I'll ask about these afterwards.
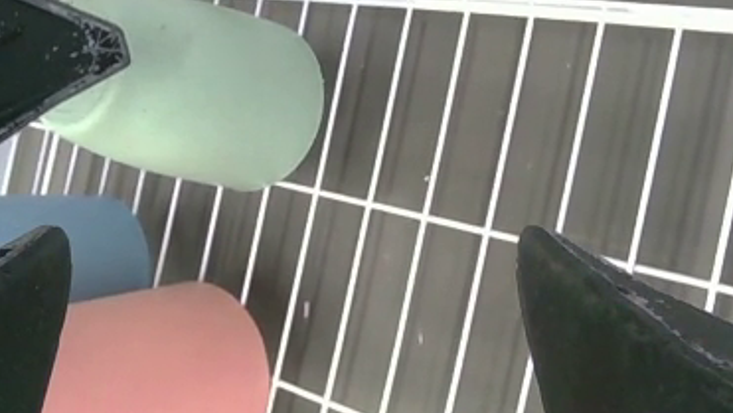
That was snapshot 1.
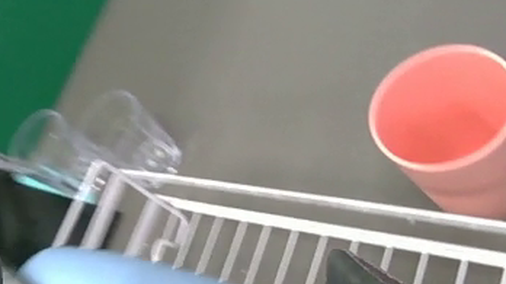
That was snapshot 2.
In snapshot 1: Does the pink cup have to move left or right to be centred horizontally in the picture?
right
